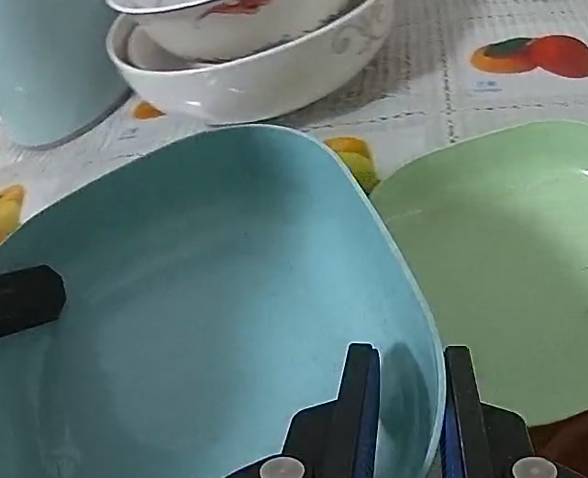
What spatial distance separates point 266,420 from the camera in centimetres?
13.5

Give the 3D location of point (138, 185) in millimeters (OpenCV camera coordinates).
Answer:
(-50, -16, 176)

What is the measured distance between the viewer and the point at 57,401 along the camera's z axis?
0.16 metres

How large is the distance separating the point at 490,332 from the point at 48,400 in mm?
173

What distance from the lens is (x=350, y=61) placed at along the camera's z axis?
307mm

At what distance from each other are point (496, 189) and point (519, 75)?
4.11 inches

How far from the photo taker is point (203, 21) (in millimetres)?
287

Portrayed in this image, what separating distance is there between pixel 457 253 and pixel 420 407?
0.16 meters

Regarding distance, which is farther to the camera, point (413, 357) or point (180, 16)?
point (180, 16)

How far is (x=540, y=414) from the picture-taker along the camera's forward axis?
0.17m

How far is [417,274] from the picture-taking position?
0.25 m

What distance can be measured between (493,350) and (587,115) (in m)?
0.15

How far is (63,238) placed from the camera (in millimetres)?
176

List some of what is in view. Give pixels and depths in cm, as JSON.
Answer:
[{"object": "blue square plate", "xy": [205, 319], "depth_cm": 15.8}, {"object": "light blue jug", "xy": [21, 7], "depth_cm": 34.0}, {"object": "green plate", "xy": [558, 255], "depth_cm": 23.7}]

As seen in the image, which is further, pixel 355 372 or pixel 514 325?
pixel 514 325

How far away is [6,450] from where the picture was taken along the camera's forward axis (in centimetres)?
14.6

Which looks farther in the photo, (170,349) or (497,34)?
(497,34)

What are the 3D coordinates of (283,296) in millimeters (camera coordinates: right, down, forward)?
(-3, 15, 150)
